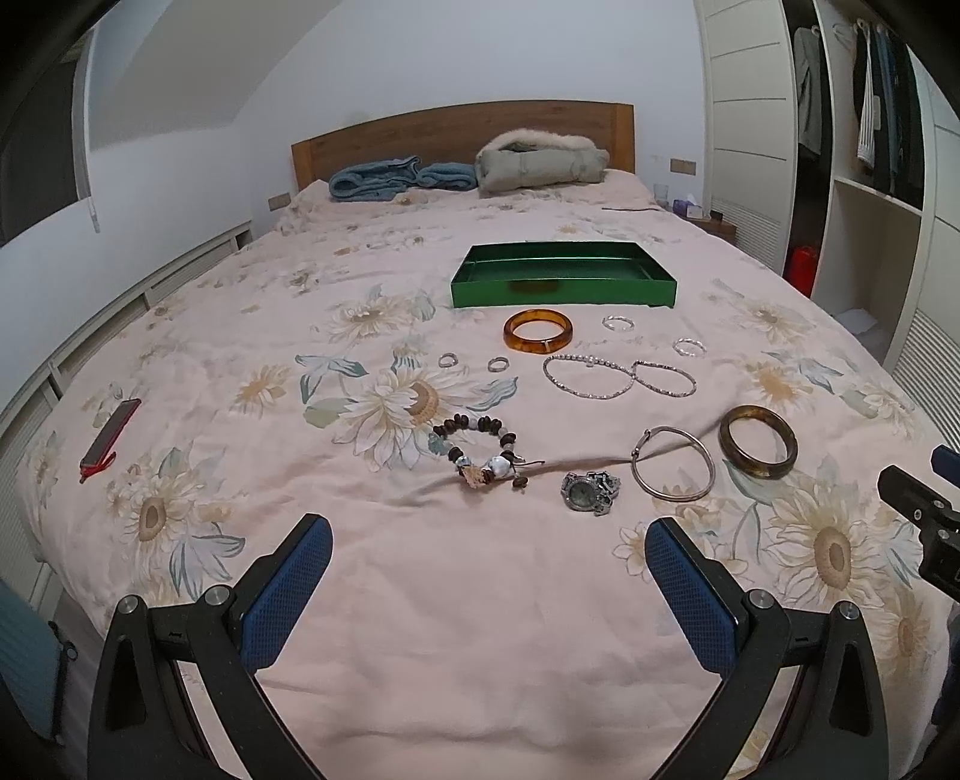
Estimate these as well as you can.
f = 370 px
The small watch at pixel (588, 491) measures 39 millimetres across.
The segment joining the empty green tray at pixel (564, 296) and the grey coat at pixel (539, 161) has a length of 1141 millimetres.
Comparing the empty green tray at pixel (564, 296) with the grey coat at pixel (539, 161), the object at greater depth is the grey coat.
